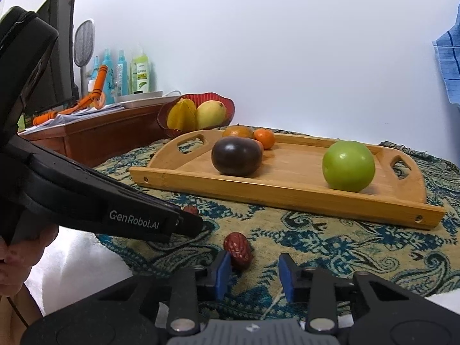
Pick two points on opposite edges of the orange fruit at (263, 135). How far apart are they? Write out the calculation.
True span: about 4.0 cm
Edge pixels: (257, 129), (273, 145)
Span in pixels = sqrt((273 - 257)^2 + (145 - 129)^2) = 23 px
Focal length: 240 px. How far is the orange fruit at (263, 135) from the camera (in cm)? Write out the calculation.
Depth = focal length * true span / span in pixels = 240 * 4.0 / 23 = 41.7 cm
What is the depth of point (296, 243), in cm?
20.2
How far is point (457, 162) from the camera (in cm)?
59.0
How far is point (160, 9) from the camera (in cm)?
71.0
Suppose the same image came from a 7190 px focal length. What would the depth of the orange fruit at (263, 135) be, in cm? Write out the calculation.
Depth = focal length * true span / span in pixels = 7190 * 4.0 / 23 = 1250.4 cm
